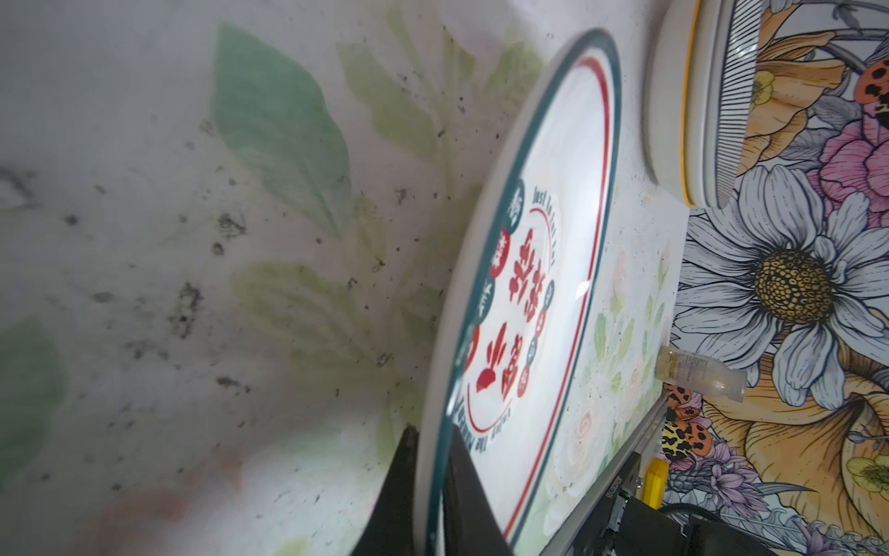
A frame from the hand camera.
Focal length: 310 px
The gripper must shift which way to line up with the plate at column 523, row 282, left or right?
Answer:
right
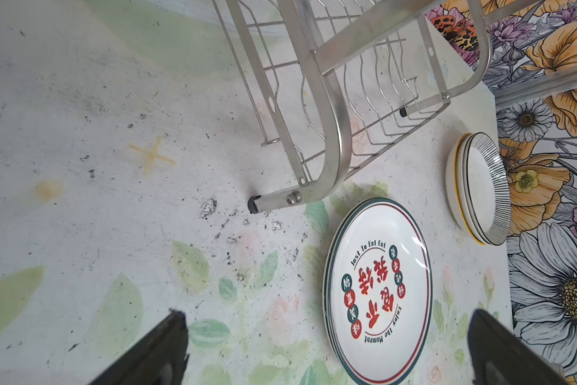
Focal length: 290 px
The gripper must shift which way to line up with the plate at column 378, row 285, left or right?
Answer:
right
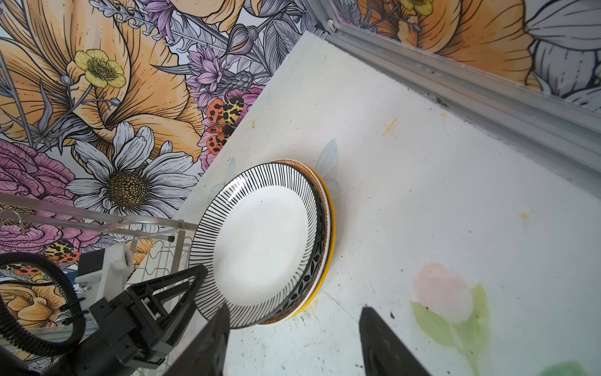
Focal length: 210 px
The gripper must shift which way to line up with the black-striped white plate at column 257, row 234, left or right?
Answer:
left
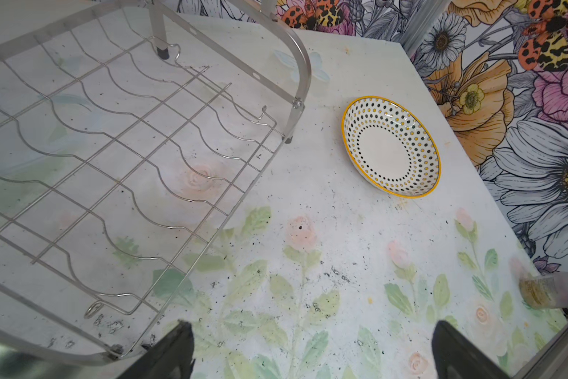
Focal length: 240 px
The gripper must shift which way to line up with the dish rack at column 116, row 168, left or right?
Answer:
left
